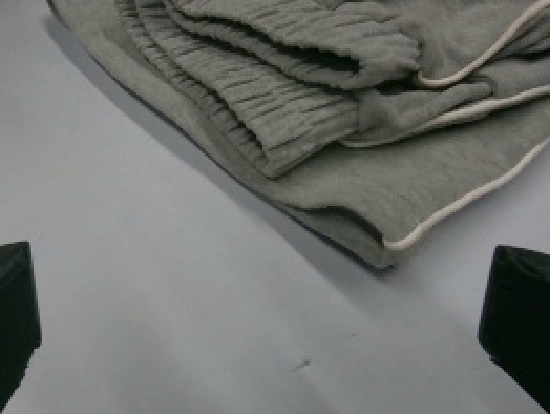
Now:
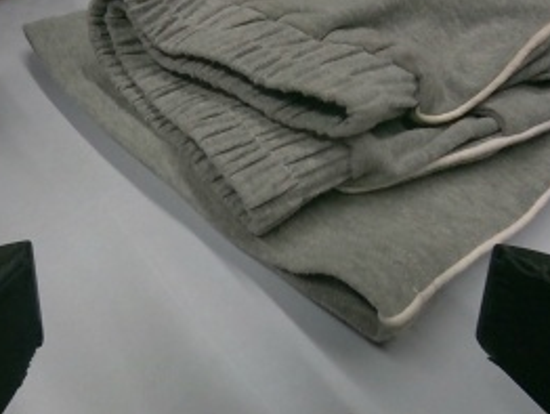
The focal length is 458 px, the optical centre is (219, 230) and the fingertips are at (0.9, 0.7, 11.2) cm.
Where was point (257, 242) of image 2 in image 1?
[270, 185]
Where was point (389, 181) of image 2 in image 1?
[392, 136]
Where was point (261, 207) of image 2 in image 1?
[277, 148]
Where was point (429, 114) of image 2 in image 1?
[430, 78]
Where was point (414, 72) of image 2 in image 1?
[418, 39]
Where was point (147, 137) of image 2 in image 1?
[168, 92]
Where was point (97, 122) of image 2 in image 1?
[118, 78]
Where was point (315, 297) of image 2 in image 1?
[324, 231]
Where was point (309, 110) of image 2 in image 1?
[323, 67]
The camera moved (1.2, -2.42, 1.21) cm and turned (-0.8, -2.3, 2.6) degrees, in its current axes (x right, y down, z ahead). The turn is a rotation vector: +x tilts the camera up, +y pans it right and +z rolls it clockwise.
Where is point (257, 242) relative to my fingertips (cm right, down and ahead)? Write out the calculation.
Same point in image 1: (270, 185)
Lens distortion: small
Without the rotation = (270, 185) rotated by (0.8, 2.3, -2.6) degrees = (287, 176)
Disparity in y = 176 - 242 = -66 px
Pixels from centre = 176 - 230 = -54 px
Depth = (focal length * move down - pixels from centre * move ahead) / disparity = (458 * (-2.42) - (-54) * 1.21) / (-66) = (-1108.36 - (-65.34)) / (-66) = -1043.02 / (-66) = 15.8 cm
Right of the camera = (x - centre x) * depth / focal length = (257 - 219) * 15.8 / 458 = 1.3 cm
Down from the camera = (y - centre y) * depth / focal length = (242 - 230) * 15.8 / 458 = 0.4 cm
Offset = (right, down, depth) - fingertips = (1.3, 0.4, 15.8) - (0.9, 0.7, 11.2) = (0.4, -0.3, 4.6) cm
Would closing now pinch that exact spot? no
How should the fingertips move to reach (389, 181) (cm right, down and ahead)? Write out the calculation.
Same point in image 1: (392, 136)
Lens distortion: small
Without the rotation = (392, 136) rotated by (0.8, 2.3, -2.6) degrees = (409, 119)
Disparity in y = 119 - 181 = -62 px
Pixels from centre = 119 - 230 = -111 px
Depth = (focal length * move down - pixels from centre * move ahead) / disparity = (458 * (-2.42) - (-111) * 1.21) / (-62) = (-1108.36 - (-134.31)) / (-62) = -974.05 / (-62) = 15.7 cm
Right of the camera = (x - centre x) * depth / focal length = (389 - 219) * 15.7 / 458 = 5.8 cm
Down from the camera = (y - centre y) * depth / focal length = (181 - 230) * 15.7 / 458 = -1.7 cm
Offset = (right, down, depth) - fingertips = (5.8, -1.7, 15.7) - (0.9, 0.7, 11.2) = (4.9, -2.4, 4.5) cm
Would closing now pinch that exact spot? no
